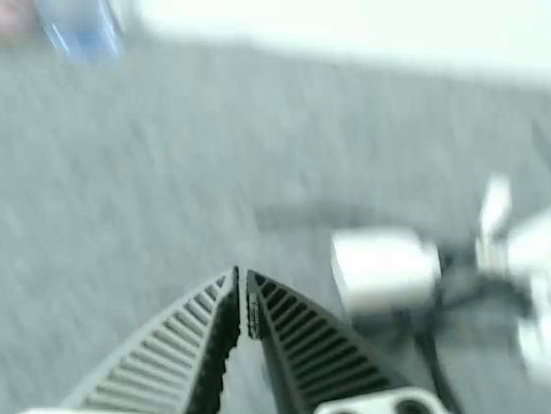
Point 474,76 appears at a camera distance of 16 inches.
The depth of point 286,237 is 11 inches.
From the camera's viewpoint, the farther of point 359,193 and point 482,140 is point 482,140.
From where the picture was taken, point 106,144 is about 12 inches away.
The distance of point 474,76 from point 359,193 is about 8 inches.
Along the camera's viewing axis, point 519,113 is 15 inches out.
